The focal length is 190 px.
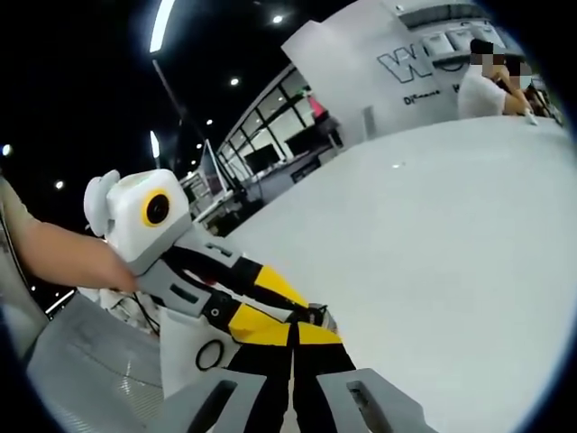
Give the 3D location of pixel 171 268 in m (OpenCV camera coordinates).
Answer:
(-0.095, 0.031, 0.128)

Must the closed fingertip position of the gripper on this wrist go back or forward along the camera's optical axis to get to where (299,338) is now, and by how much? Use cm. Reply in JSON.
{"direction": "back", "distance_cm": 4.2}

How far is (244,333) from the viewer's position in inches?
4.42

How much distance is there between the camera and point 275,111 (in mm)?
3466

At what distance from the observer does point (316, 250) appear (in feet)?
0.860

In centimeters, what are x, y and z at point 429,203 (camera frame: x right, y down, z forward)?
(18.8, -3.5, 20.8)

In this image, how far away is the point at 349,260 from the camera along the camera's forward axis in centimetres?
20.7

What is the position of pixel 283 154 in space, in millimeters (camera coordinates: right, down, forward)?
(-162, -1665, 4059)

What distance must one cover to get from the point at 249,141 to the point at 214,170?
4.171 meters

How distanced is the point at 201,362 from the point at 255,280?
5.40 inches

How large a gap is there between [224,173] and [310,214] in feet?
1.627

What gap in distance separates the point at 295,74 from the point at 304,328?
3865mm

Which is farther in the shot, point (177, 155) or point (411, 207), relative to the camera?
point (177, 155)

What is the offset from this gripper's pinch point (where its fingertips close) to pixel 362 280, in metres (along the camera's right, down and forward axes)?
(0.065, -0.012, 0.045)

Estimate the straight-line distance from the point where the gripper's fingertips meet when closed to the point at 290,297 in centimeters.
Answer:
1.9

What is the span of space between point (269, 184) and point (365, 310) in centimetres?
230.0

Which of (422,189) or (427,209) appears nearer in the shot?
(427,209)

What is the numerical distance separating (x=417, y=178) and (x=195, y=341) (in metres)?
0.443

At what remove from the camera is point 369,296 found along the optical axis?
0.490ft

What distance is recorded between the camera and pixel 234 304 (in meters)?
0.122

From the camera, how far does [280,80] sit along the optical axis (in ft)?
9.292

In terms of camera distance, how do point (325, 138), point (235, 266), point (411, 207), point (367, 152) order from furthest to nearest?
point (325, 138) > point (367, 152) > point (411, 207) > point (235, 266)

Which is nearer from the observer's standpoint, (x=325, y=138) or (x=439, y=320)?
(x=439, y=320)

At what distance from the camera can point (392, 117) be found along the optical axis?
1769mm

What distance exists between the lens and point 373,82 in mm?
1618

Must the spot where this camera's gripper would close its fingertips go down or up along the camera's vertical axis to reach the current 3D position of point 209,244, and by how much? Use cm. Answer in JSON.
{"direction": "up", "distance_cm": 4.9}

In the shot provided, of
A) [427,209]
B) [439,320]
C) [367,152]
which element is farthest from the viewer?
[367,152]
